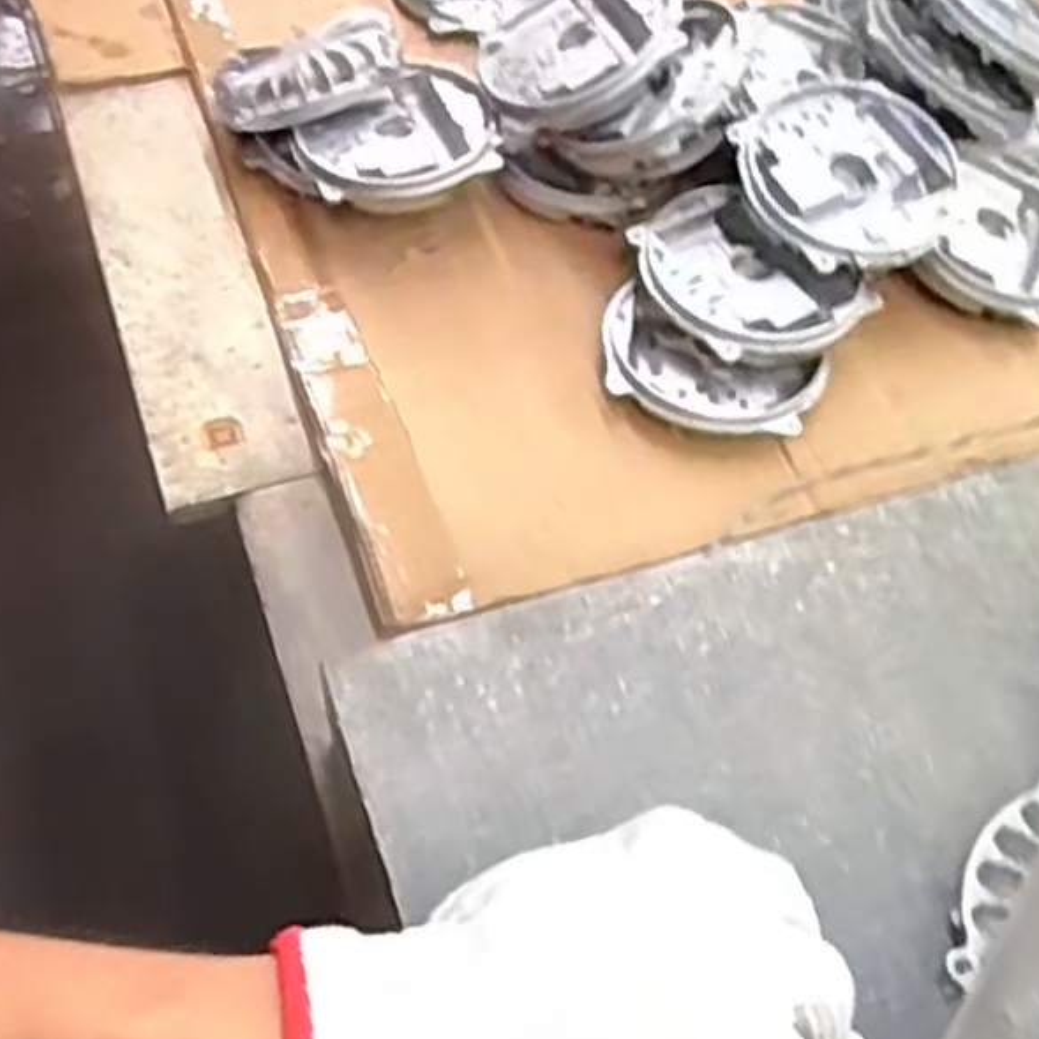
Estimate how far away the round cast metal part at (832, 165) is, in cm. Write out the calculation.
Opposite edges: (737, 174), (958, 174)
Actual size: about 11.0 cm
Apparent size = 958 - 737 = 221 px
Focal length: about 1220 px
Depth = focal length * actual size / apparent size = 1220 * 11.0 / 221 = 60.7 cm
